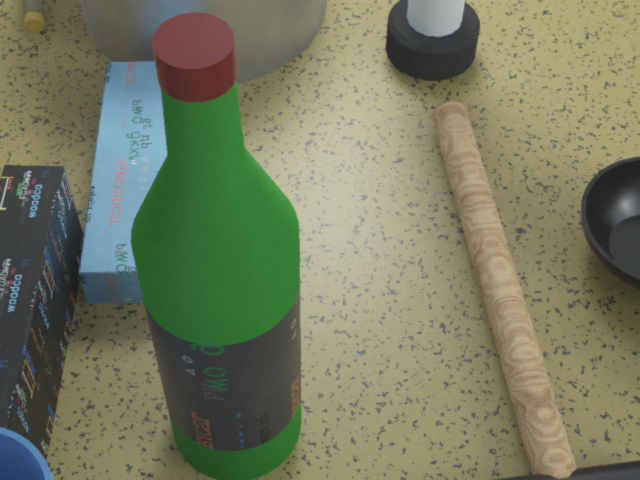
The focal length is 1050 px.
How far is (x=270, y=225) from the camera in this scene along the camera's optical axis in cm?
44.9

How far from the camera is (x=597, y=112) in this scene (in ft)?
2.55

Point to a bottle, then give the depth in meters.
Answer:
[218, 267], 0.443 meters

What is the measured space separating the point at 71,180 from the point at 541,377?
34.7cm

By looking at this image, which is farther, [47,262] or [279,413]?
[47,262]

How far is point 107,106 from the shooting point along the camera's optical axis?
2.387 ft

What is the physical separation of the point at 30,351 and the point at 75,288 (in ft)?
0.35

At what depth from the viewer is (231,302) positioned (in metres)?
0.45

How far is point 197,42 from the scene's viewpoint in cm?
38.1

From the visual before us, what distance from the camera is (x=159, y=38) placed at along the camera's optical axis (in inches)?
15.04

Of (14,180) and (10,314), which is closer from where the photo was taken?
(10,314)

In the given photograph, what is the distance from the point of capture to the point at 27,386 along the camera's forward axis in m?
0.56

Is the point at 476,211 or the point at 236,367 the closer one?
the point at 236,367

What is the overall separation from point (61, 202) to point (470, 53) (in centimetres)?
33.0

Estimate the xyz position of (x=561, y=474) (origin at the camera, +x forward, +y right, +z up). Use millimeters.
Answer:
(577, 133, -129)

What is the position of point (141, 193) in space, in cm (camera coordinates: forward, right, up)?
(68.1, -11.6, 3.0)

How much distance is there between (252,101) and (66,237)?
0.20m

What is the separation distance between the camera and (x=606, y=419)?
626 millimetres
